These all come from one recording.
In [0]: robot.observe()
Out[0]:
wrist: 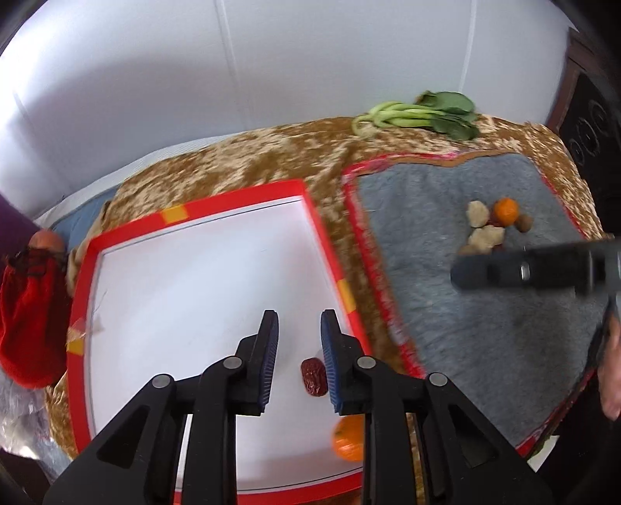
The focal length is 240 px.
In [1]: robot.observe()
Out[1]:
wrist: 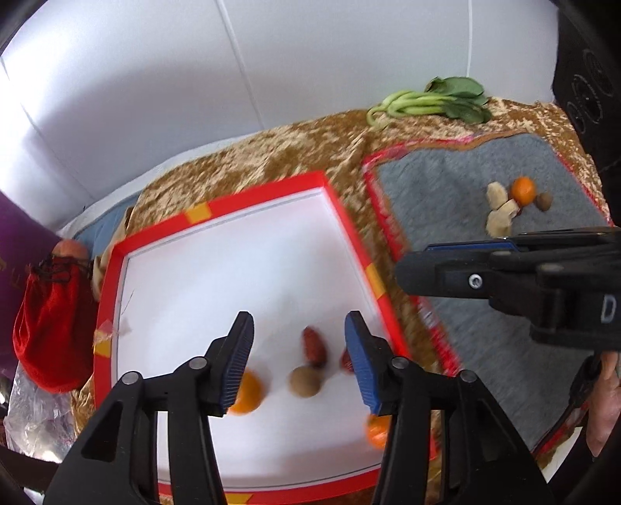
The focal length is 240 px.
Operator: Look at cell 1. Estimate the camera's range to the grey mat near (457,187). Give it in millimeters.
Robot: Approximately 214 mm
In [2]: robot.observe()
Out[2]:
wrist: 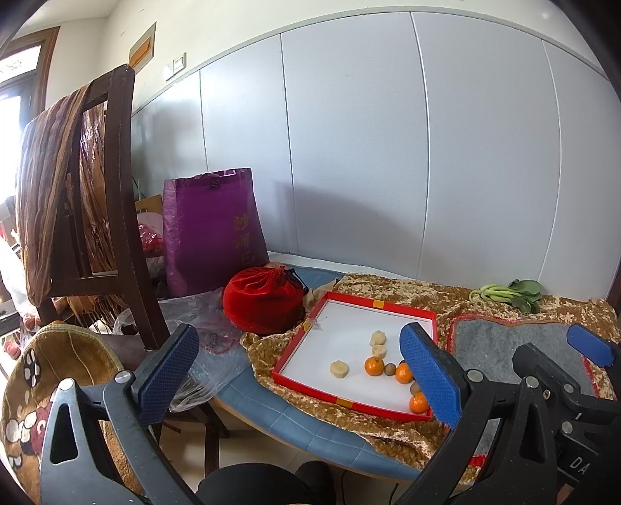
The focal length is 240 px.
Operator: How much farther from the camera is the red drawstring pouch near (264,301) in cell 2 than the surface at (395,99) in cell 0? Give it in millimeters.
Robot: 141 mm
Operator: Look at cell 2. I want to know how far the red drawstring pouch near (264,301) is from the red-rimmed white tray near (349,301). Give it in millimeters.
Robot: Approximately 206 mm
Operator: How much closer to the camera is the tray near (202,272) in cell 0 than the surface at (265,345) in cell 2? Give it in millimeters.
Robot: 193 mm
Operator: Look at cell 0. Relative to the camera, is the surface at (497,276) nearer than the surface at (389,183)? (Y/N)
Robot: Y
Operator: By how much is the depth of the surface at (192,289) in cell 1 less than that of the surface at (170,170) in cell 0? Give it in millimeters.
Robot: 71 mm
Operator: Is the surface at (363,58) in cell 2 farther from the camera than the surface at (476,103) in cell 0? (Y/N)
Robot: Y
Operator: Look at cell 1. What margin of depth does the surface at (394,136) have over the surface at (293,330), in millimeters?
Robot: Approximately 88 mm
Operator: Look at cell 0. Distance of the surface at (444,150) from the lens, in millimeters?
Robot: Approximately 286 mm
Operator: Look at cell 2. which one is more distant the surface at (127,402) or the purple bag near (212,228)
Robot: The purple bag near (212,228)
